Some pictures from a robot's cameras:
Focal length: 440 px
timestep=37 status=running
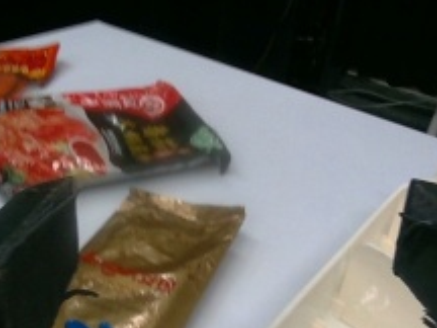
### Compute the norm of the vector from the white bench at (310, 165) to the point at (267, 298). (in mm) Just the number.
175

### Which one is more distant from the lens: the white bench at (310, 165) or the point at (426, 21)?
point at (426, 21)

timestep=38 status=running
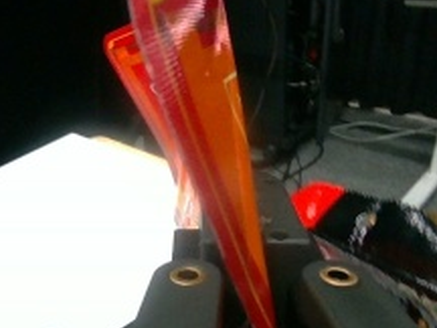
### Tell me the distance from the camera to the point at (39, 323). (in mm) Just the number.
424

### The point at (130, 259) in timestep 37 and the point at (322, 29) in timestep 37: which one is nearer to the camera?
point at (130, 259) in timestep 37

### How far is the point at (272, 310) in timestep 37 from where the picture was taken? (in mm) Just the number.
275

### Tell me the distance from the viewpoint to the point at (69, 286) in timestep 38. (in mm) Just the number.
467

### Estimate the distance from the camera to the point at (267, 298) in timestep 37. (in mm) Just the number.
283

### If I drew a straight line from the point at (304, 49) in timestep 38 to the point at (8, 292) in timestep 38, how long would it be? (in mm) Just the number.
1830

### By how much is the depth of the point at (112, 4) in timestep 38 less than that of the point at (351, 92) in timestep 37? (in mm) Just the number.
563

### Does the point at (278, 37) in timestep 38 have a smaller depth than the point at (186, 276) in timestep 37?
no

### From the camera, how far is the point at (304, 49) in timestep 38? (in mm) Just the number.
2054

